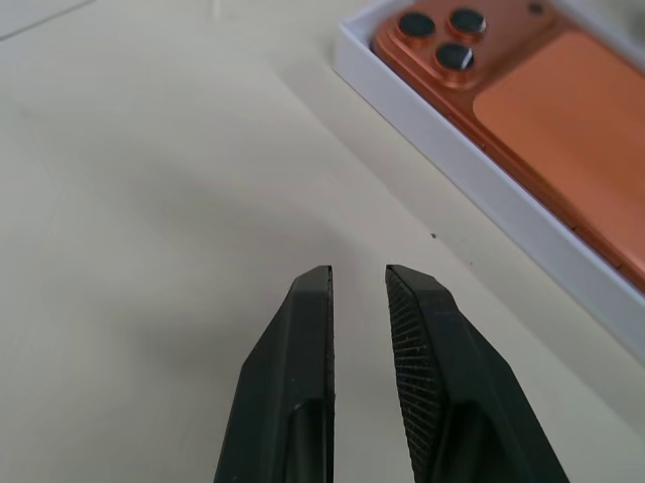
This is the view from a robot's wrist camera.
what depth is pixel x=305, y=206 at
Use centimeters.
Its depth is about 14.9 centimeters.
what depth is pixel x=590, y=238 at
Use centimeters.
Its depth is about 13.3 centimeters.
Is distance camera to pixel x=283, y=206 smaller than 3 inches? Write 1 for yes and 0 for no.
0
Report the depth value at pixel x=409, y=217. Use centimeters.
It's about 15.2 centimeters away.
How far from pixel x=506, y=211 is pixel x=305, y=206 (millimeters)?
approx 75 millimeters
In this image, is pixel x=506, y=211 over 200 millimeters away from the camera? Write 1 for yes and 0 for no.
0
